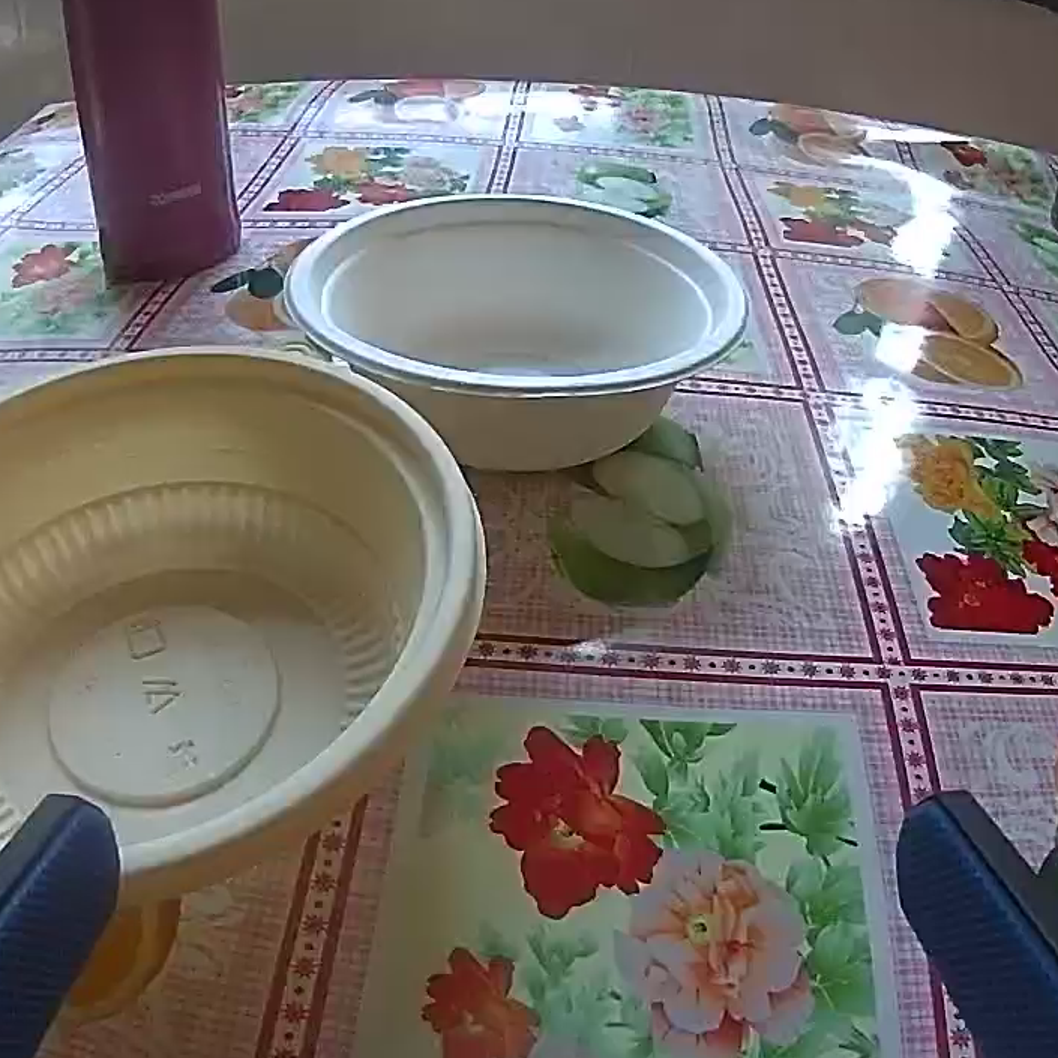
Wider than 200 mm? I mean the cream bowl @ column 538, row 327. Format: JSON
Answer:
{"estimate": false}
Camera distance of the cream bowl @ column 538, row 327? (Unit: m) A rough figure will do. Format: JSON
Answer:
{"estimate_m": 0.30}
